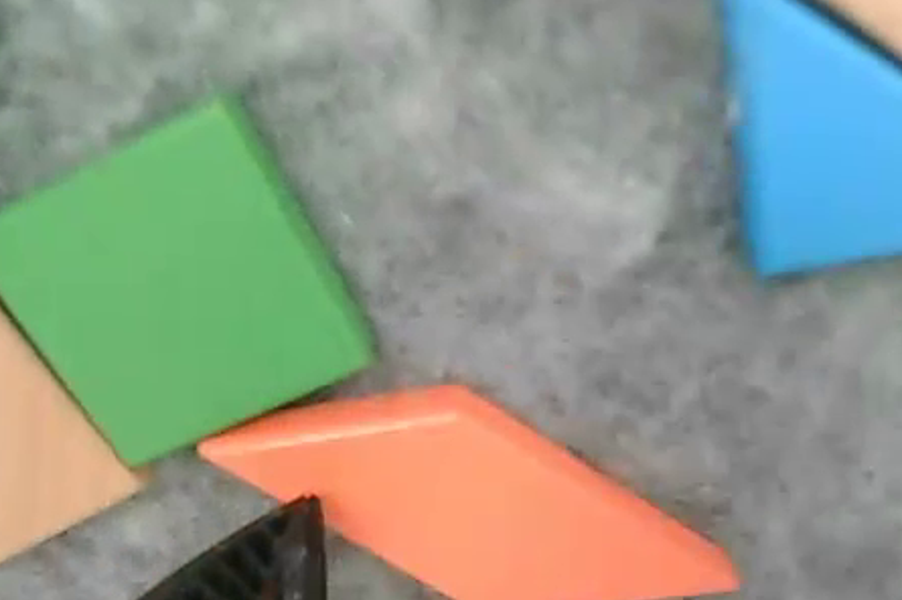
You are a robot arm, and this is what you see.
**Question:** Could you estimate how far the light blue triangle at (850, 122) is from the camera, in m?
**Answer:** 0.101 meters

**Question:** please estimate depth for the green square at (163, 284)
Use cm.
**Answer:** 11.0 centimeters

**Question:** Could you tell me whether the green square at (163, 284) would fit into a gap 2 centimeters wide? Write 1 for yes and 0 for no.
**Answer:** 0

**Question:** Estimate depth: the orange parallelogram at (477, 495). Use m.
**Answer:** 0.124 meters

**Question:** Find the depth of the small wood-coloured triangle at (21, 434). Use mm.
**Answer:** 119 millimeters

